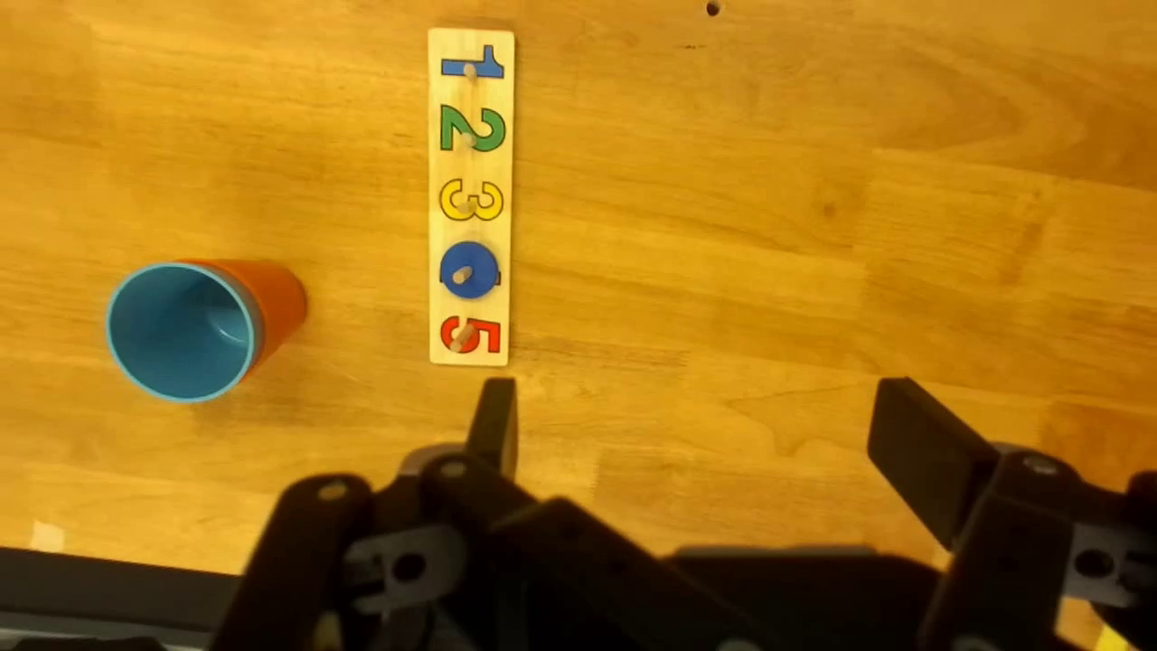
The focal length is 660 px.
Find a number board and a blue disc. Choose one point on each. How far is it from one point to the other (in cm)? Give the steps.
Number board: at (472, 52), depth ≈ 42.5 cm
Blue disc: at (467, 254), depth ≈ 44.4 cm
Offset in the image plane ≈ 12.7 cm
Depth offset = 44.4 − 42.5 = 1.9 cm
Straight-line distance = √(offset in the image plane² + depth offset²) = √(12.7² + 1.9²) = 12.8 cm
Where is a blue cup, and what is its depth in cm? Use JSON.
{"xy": [183, 324], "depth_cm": 41.7}
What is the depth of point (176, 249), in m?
0.45
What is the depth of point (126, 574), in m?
0.51
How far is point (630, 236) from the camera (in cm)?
45.2
